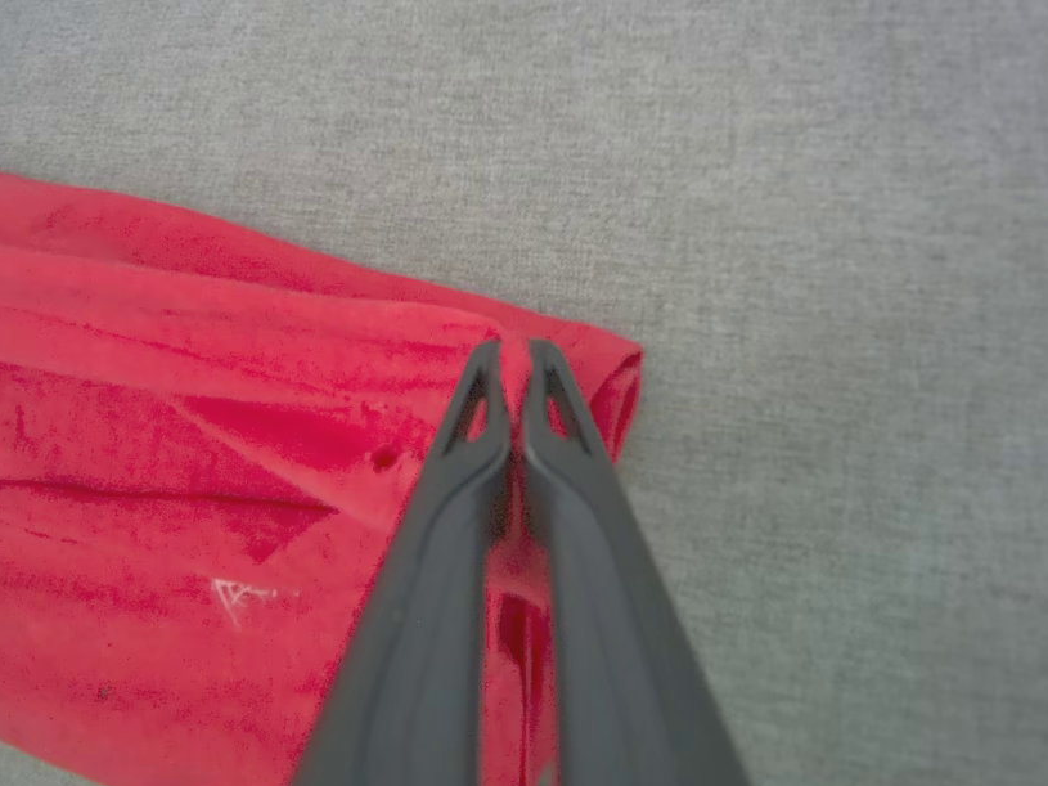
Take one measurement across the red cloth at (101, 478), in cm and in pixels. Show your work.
Real size ≈ 15.7 cm
Endpoints: (24, 748), (179, 209)
Size in the image = sqrt((179 - 24)^2 + (748 - 209)^2) = 561 px
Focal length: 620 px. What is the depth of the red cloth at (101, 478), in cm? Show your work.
Distance = focal length * real size / size in the image = 620 * 15.7 / 561 = 17.4 cm
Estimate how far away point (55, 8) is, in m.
0.23
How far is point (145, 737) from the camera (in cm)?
15.4
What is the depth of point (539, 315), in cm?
15.2
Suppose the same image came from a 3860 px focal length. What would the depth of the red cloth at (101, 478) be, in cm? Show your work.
Distance = focal length * real size / size in the image = 3860 * 15.7 / 561 = 108.0 cm
